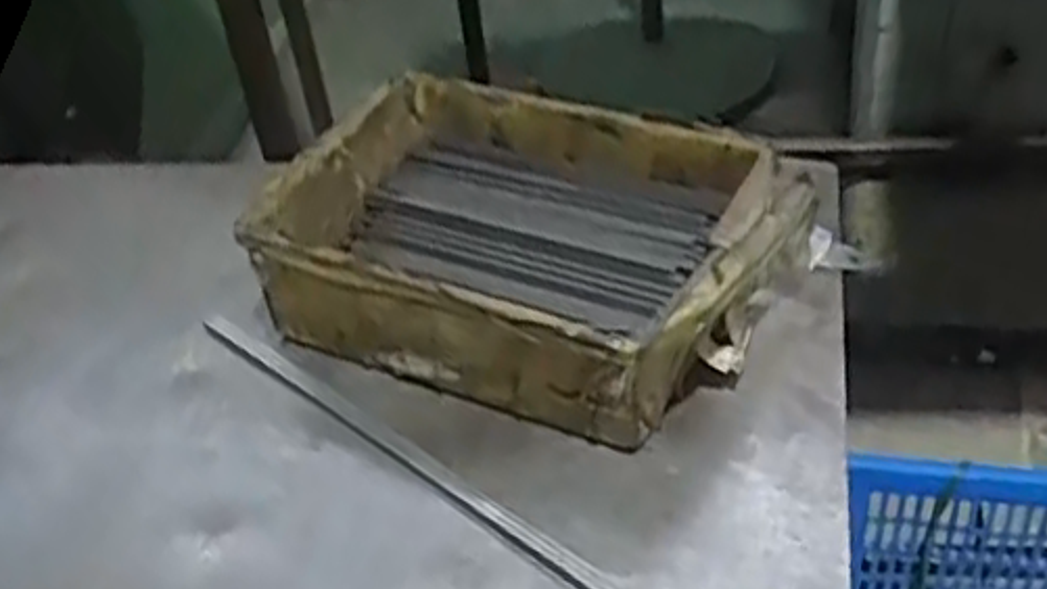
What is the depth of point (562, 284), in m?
0.620
